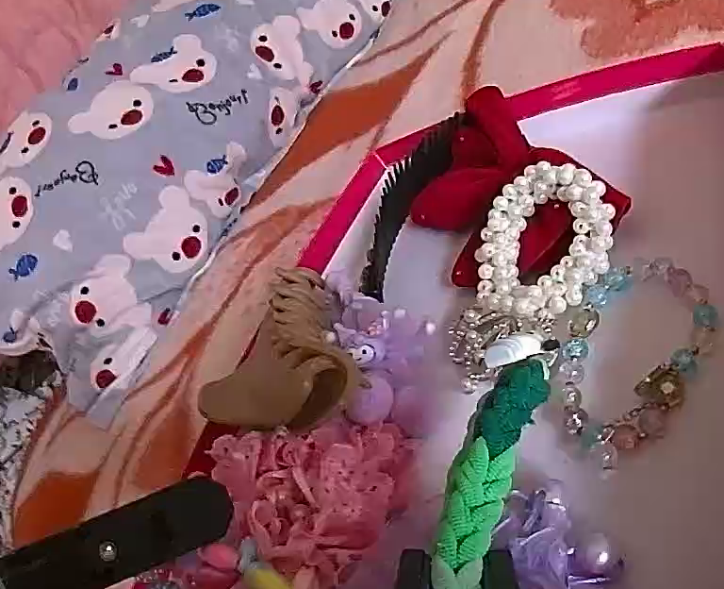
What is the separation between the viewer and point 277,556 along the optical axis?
159 millimetres

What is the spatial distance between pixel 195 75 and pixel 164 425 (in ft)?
1.04

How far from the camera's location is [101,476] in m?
0.37

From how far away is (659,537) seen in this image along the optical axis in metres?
0.12

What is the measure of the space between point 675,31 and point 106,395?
48.7cm

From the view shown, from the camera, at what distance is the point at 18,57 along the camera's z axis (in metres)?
0.52

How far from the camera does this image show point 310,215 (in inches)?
16.37

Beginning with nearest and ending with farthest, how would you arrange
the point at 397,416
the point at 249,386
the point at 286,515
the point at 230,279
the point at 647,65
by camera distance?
1. the point at 286,515
2. the point at 397,416
3. the point at 249,386
4. the point at 647,65
5. the point at 230,279

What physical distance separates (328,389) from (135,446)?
0.24 m

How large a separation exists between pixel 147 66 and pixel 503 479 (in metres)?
0.51

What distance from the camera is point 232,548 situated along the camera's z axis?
0.17 meters

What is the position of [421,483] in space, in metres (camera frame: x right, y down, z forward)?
(0.019, 0.061, 0.180)

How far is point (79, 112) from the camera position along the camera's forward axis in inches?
18.31

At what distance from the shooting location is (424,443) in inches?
7.58

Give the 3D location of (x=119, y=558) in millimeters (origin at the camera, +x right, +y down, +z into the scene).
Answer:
(-66, 64, 131)

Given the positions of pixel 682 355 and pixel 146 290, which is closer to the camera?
pixel 682 355

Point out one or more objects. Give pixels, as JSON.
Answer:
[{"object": "green braided band", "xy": [475, 485]}]

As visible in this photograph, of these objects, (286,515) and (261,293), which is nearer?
(286,515)
